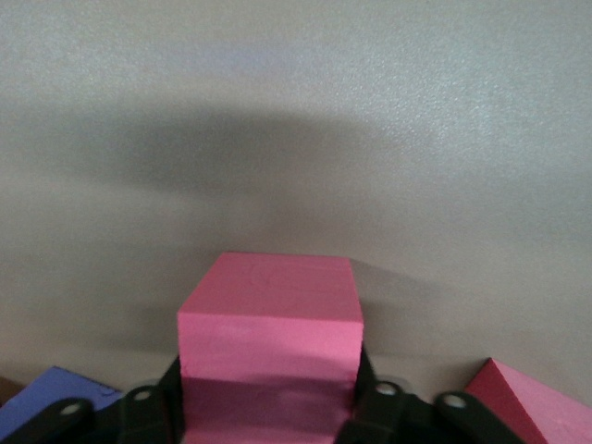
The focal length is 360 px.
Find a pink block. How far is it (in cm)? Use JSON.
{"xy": [270, 323], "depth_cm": 11.3}
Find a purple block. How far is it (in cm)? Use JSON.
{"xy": [58, 384], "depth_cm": 19.1}
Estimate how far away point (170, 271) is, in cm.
17.2
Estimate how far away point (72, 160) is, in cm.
16.2
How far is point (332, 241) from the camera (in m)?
0.161
